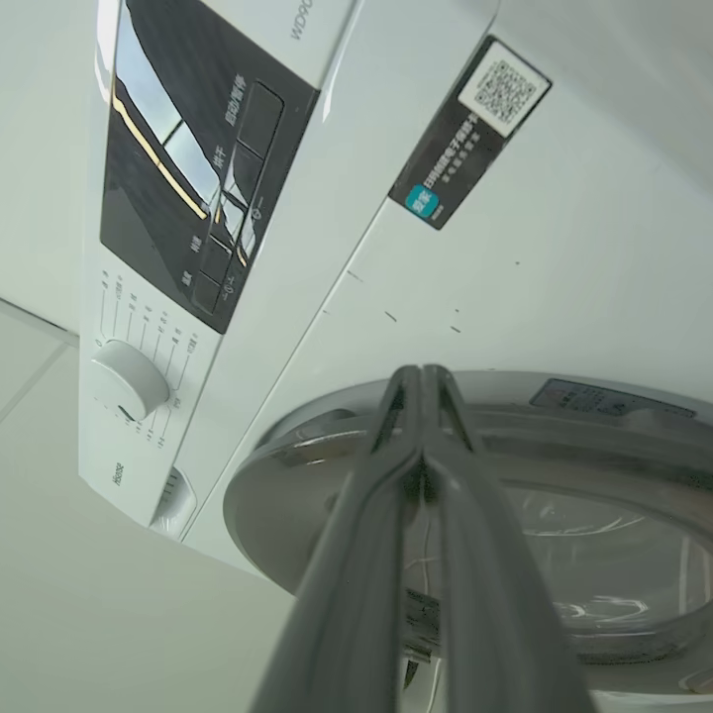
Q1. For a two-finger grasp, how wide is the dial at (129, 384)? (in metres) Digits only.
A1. 0.053

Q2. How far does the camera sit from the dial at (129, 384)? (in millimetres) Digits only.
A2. 323

